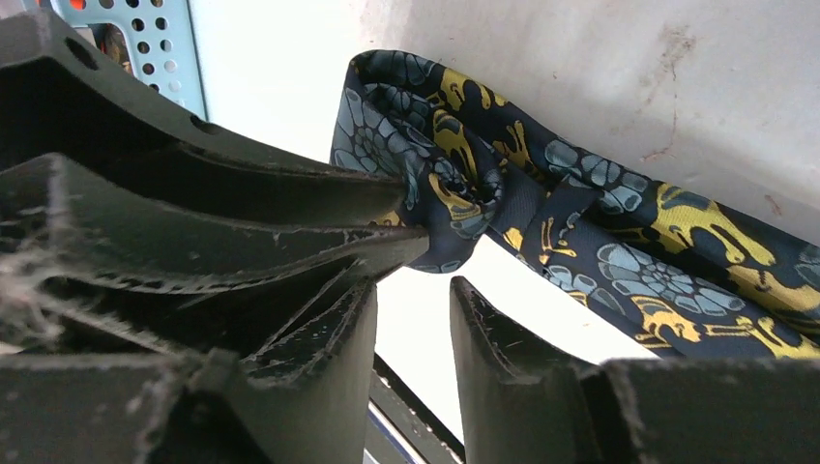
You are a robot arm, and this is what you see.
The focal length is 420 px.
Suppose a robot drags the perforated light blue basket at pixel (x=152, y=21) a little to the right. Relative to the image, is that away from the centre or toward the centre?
toward the centre
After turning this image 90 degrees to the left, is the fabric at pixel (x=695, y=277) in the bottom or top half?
top
